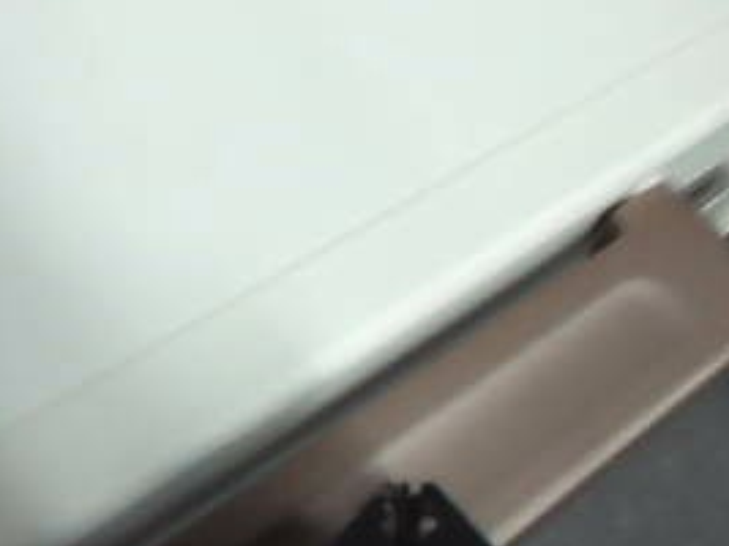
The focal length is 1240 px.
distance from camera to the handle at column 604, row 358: 16 cm
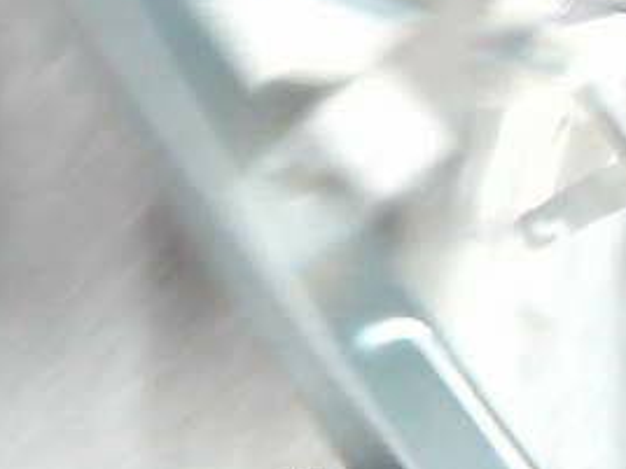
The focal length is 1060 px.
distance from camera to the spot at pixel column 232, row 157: 16 cm
